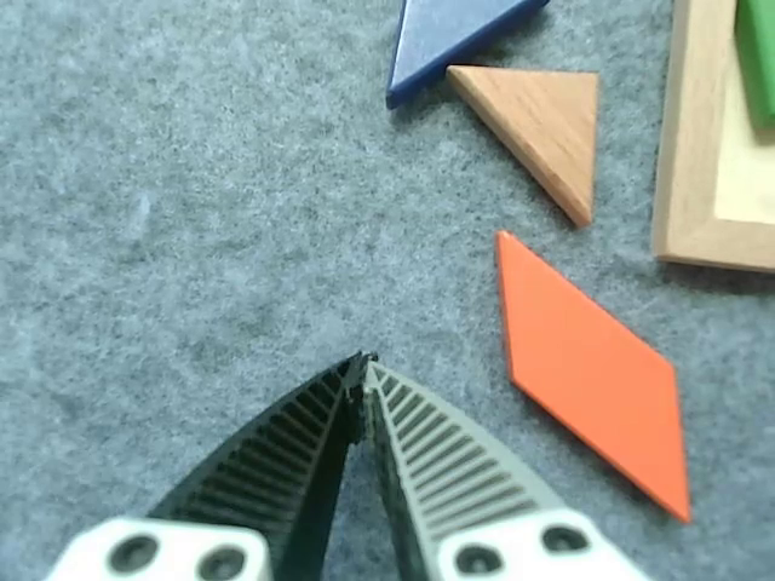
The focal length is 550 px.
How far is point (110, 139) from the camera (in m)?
0.138
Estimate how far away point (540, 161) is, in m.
0.124
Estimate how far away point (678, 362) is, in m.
0.128
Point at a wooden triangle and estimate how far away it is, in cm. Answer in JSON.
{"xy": [539, 114], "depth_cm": 12.4}
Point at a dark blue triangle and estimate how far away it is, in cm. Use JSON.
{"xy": [453, 30], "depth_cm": 12.5}
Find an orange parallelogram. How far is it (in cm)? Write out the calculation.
Location: (593, 375)
Opposite edges: (557, 419), (631, 331)
Apparent size = sqrt((631 - 557)**2 + (419 - 331)**2) = 115 px
Physical size ~ 2.5 cm
Depth = focal length * physical size / apparent size = 550 * 2.5 / 115 = 12.0 cm
